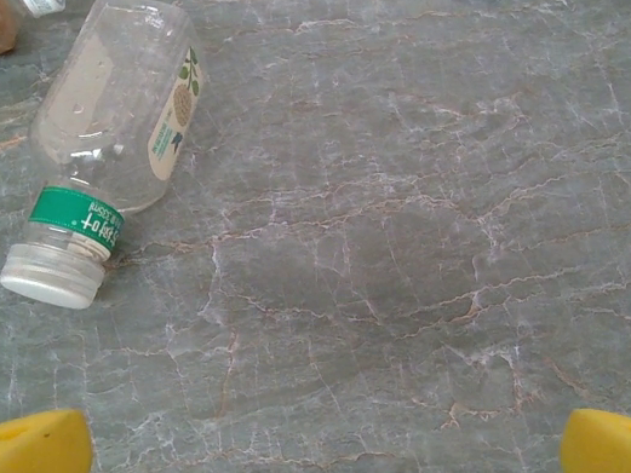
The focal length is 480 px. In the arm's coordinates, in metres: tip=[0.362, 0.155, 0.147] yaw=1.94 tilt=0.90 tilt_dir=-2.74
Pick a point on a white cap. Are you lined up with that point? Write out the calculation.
White cap: pixel (47, 275)
Spot straight below the gripper: (338, 456)
Gap right in the picture ≈ -0.125 m
Gap up in the picture ≈ 0.071 m
Picture right, in the arm's axes = (cos(yaw), sin(yaw)) = (cos(1.94), sin(1.94)) = (-0.361, 0.933)
Picture up, in the arm's axes = (-sin(yaw), cos(yaw)) = (-0.933, -0.361)
Move = gap right · picture right + gap up · picture up = -0.125 · (-0.361, 0.933) + 0.071 · (-0.933, -0.361) = (-0.021, -0.142) m
Goal = tip + move = (0.362, 0.155) + (-0.021, -0.142) = (0.341, 0.013) m
Length of the move = √((-0.021)² + (-0.142)²) = 0.144 m
Lined up (within 0.02 m)? 0.144 ≥ 0.02, so no
